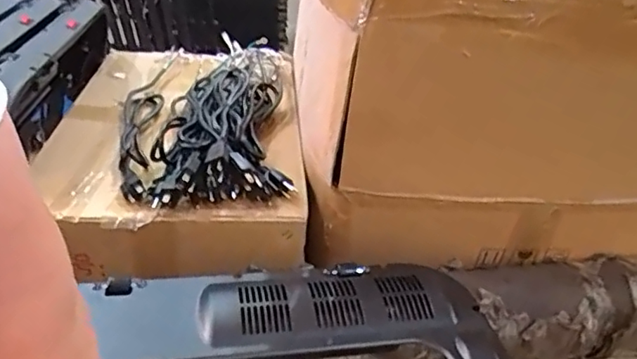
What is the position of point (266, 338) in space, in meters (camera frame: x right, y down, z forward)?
(-0.047, 0.145, 0.510)

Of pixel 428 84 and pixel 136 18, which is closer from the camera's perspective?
pixel 428 84

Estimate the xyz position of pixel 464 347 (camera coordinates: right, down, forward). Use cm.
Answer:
(13.5, 15.5, 51.7)

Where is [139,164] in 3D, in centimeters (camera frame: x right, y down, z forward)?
(-22.8, -1.9, 71.3)

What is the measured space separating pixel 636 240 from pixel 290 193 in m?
0.461

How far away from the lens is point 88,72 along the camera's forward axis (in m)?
1.030

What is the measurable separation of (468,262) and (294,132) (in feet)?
1.065

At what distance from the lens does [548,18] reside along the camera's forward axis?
1.811 ft

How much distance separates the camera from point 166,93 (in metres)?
0.913

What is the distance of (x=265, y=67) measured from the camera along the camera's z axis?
100.9 cm

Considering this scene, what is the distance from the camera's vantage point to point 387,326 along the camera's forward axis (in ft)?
1.762

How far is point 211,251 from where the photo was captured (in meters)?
0.643

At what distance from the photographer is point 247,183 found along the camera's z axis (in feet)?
2.141

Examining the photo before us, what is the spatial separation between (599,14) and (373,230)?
13.37 inches

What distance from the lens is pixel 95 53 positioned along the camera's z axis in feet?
3.364

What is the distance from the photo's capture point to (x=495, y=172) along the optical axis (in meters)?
0.632

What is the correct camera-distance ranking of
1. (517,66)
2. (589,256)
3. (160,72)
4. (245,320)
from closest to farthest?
1. (245,320)
2. (517,66)
3. (589,256)
4. (160,72)

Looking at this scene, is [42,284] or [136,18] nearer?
[42,284]

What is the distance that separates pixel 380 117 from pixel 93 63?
2.056 feet

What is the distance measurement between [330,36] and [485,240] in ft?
1.051

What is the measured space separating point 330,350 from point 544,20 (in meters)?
0.381

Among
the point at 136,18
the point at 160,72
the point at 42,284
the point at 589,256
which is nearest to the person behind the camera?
the point at 42,284

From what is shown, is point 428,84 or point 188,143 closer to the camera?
point 428,84
